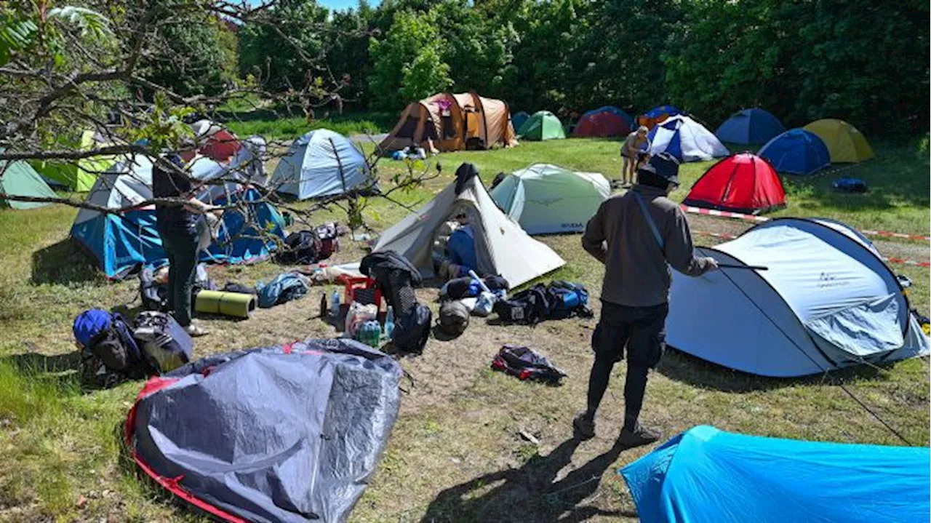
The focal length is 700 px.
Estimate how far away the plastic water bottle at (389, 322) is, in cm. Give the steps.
Endpoints: (392, 307), (386, 340)
Physical span ≈ 32.9 cm
Apparent span = sqrt((392 - 386)^2 + (340 - 307)^2) = 34 px
Distance from the camera = focal length * physical span / apparent span = 700 * 32.9 / 34 = 677.4 cm
